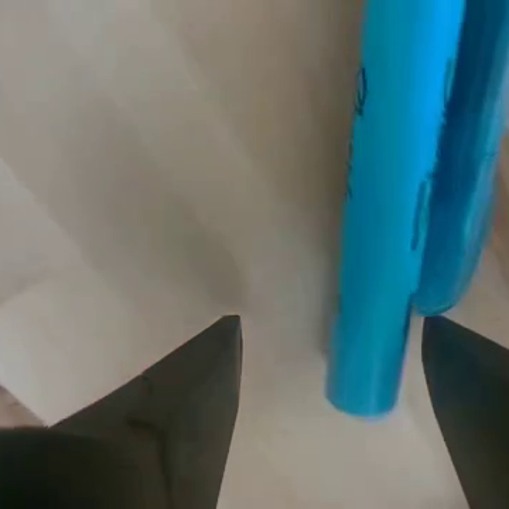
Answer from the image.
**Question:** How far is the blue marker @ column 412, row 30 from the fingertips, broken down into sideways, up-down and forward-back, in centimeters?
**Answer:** Right: 0.8 cm; up: 6.4 cm; back: 1.5 cm.

